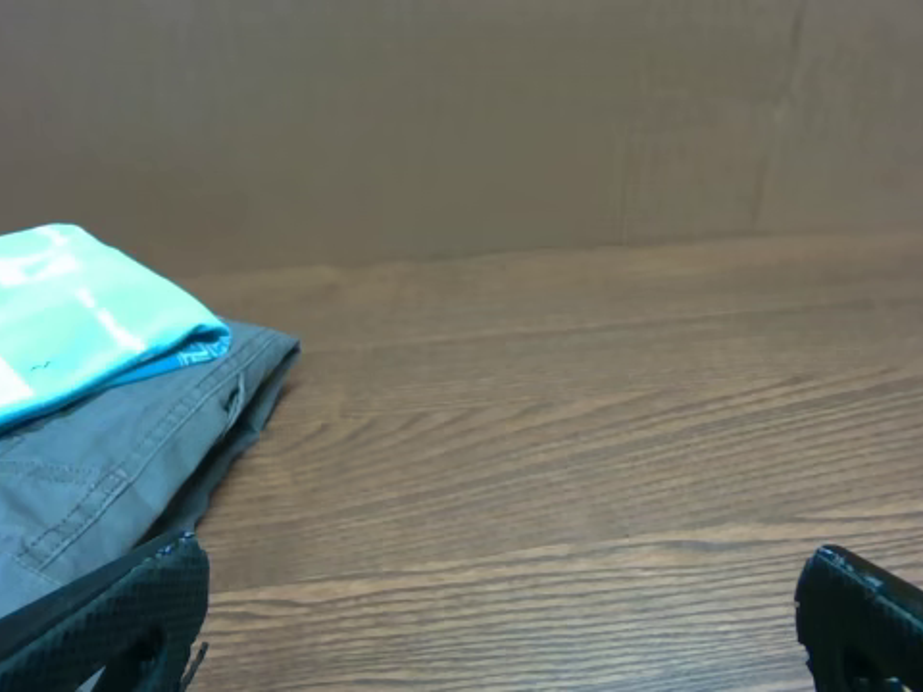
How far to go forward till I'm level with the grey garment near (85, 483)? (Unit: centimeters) 14.0 cm.
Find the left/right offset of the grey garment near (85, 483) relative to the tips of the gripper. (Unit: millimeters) Left: 179 mm.
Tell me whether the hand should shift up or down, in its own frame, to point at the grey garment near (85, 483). Down.
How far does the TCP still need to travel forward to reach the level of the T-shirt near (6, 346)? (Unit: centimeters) 20.5 cm.
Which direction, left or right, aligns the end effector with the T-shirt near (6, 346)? Left.
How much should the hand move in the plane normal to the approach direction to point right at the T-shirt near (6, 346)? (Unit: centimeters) Left: 24.9 cm / down: 6.3 cm.
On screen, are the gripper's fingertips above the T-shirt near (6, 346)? No.
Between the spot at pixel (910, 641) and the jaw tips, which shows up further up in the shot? The jaw tips.
